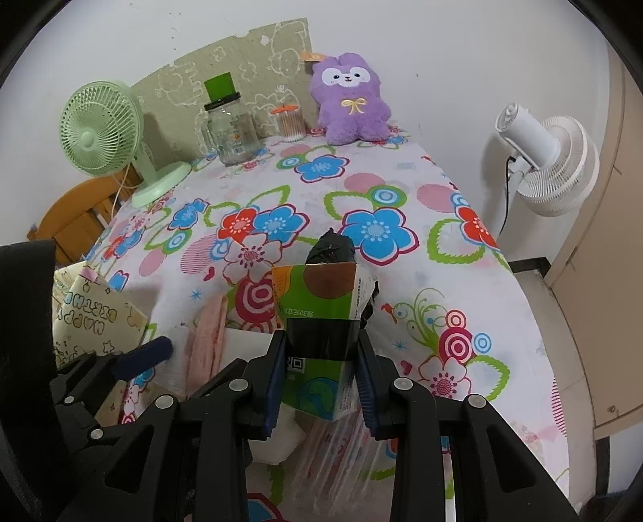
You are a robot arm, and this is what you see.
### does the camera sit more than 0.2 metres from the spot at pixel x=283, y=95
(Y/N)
Y

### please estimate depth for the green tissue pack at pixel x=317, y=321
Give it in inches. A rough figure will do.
The green tissue pack at pixel x=317, y=321 sits about 4 inches away.

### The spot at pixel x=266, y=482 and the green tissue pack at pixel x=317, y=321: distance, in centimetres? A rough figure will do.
They're about 12 centimetres apart.

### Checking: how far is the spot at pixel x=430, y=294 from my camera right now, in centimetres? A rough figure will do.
The spot at pixel x=430, y=294 sits about 18 centimetres away.

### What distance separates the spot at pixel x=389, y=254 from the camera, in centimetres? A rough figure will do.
Approximately 22 centimetres.

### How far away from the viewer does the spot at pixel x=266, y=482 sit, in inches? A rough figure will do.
The spot at pixel x=266, y=482 sits about 4 inches away.

